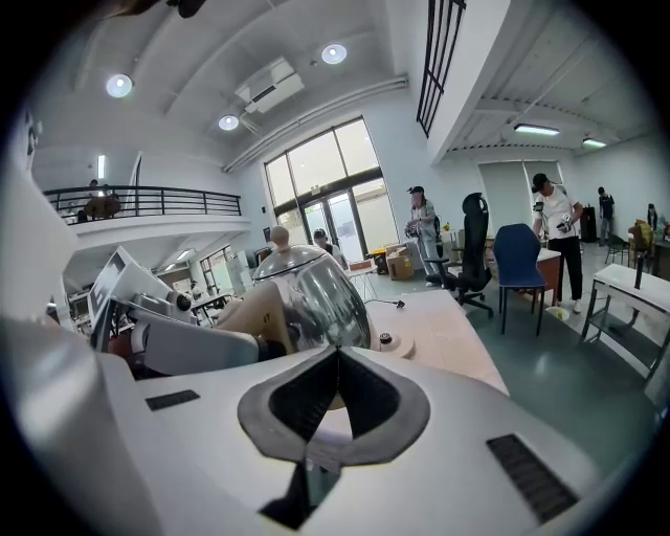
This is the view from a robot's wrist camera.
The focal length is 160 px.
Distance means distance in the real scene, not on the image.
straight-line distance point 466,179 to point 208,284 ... 31.6 feet
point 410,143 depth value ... 10.3 feet
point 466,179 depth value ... 9.6 feet
